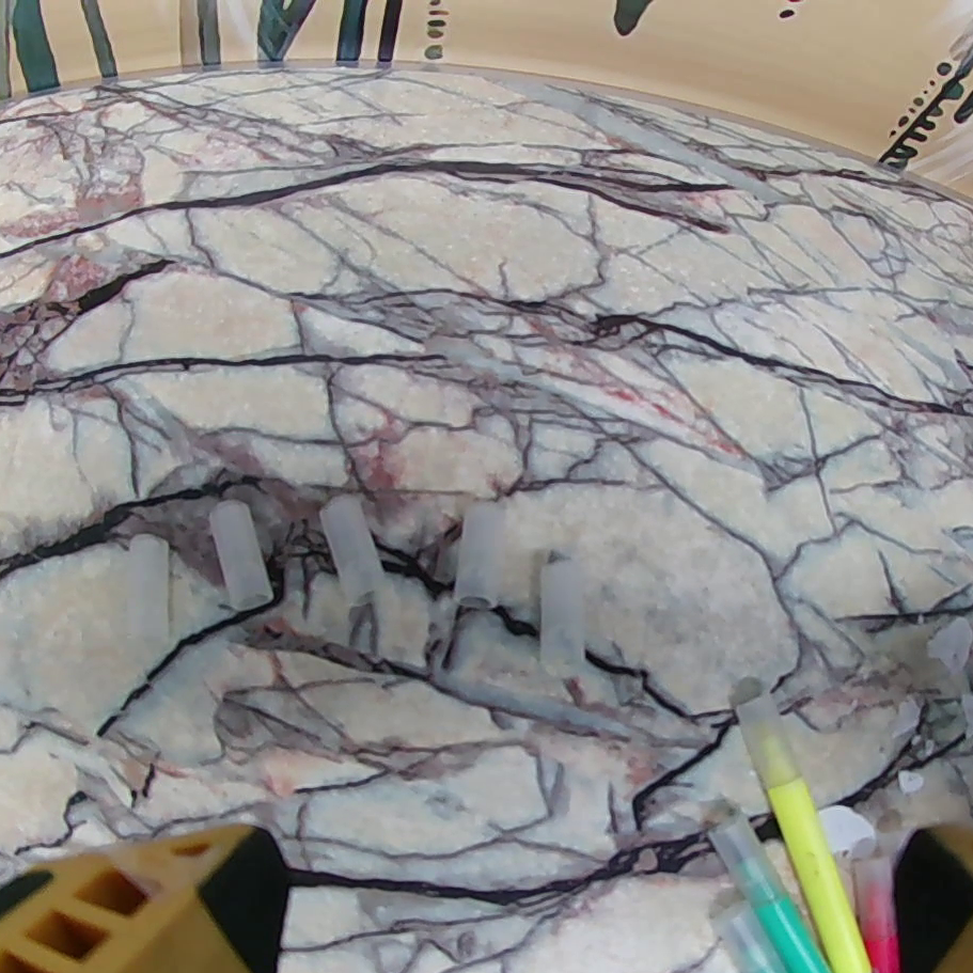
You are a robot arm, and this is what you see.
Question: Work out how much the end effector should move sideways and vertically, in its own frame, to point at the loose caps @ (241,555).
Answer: It's 11.0cm left and 2.9cm down.

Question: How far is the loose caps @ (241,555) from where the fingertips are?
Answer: The loose caps @ (241,555) is 18.0cm away.

